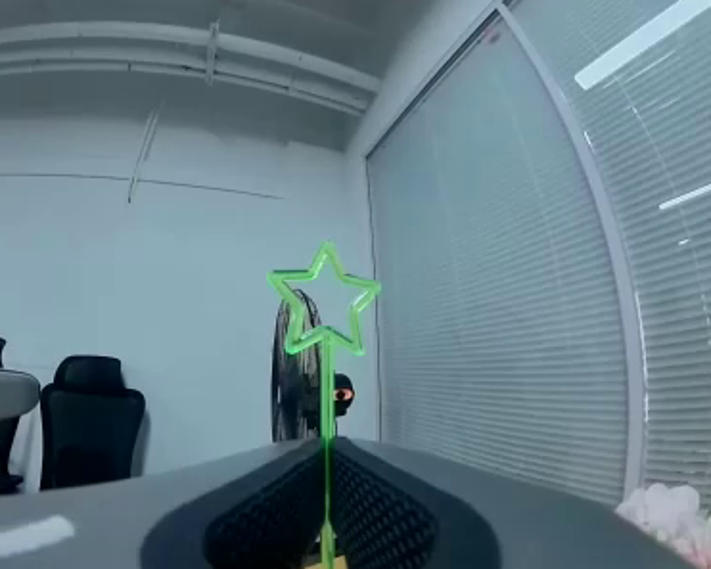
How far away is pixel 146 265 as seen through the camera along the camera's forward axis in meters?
1.36

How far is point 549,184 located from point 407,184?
0.77 meters

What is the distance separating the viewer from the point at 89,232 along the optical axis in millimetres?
1240

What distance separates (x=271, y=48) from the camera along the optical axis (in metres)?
1.38

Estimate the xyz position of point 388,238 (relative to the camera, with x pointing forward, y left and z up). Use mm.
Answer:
(1588, -180, 252)

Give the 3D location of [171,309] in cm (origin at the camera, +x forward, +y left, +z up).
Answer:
(137.3, 98.1, -13.1)

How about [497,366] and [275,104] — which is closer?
[497,366]

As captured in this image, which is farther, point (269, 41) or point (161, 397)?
point (269, 41)

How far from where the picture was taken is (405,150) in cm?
149.7

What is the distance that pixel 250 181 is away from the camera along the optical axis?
5.892 ft

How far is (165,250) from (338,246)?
107.7cm

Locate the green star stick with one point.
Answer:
(324, 380)

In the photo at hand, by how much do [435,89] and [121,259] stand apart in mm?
1873

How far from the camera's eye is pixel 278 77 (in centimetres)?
158.4

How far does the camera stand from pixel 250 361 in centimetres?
149.5

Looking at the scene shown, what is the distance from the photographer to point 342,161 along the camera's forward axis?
218.0cm

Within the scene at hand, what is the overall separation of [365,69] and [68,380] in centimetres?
274.1

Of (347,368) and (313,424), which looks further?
(347,368)
